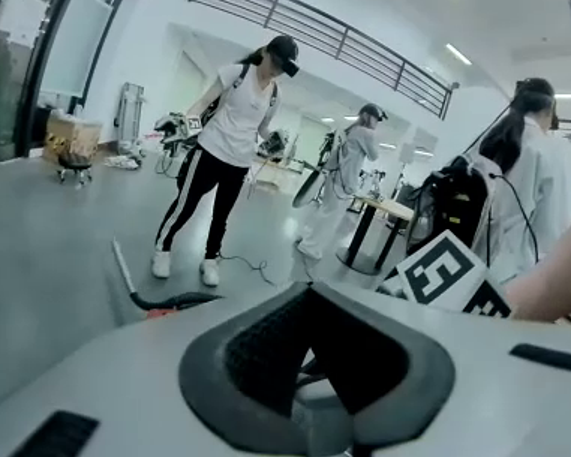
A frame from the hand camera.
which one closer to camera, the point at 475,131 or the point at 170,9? point at 170,9
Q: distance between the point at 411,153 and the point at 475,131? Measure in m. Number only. 1.74
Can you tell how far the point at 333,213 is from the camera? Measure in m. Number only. 2.19
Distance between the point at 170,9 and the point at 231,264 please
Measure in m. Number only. 4.42
